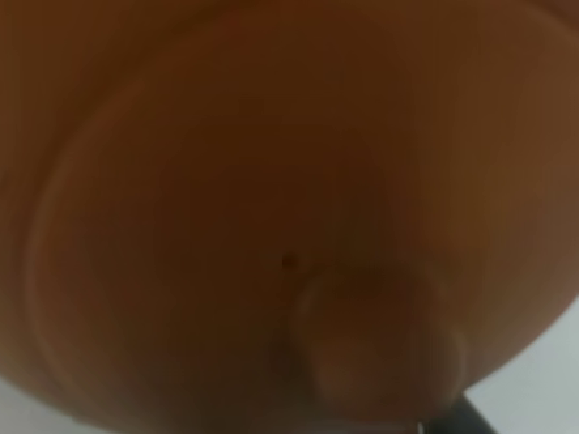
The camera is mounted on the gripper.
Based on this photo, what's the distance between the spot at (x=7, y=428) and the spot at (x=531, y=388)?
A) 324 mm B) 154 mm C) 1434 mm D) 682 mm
B
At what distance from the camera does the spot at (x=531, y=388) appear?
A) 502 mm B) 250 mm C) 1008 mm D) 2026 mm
B
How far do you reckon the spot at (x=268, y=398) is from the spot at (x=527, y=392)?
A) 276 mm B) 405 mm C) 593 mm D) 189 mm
D
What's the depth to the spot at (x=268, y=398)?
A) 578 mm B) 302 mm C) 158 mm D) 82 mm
D
